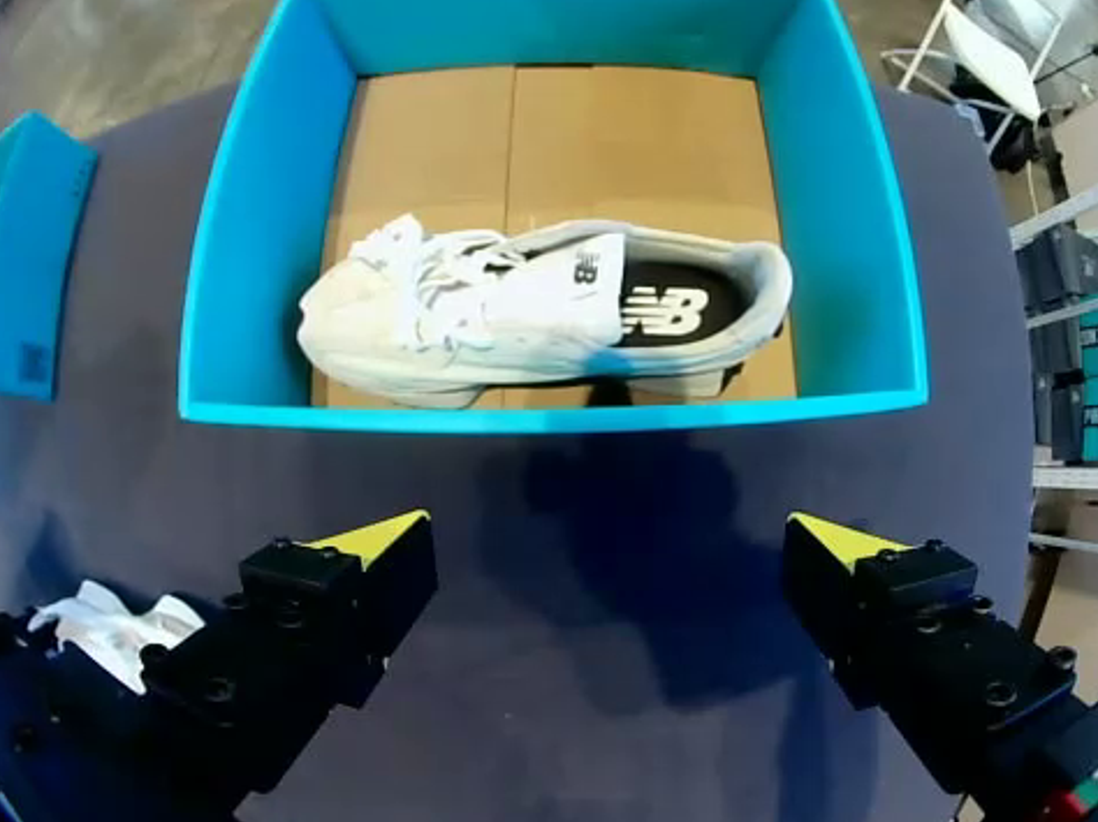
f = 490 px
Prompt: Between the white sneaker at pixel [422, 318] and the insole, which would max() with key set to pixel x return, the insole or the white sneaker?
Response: the insole

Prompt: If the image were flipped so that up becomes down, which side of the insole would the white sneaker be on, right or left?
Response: left

